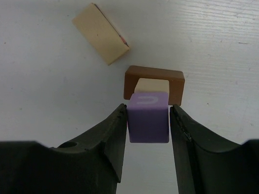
The horizontal offset in the image from the tool tip to the tan block @ (100,33) is 4.8 cm left.
The left/right gap between the gripper fingers and the dark brown block @ (176,88) measures 2.8 cm right.
The gripper's remaining advance to be level with the tan block @ (100,33) is 8.3 cm.
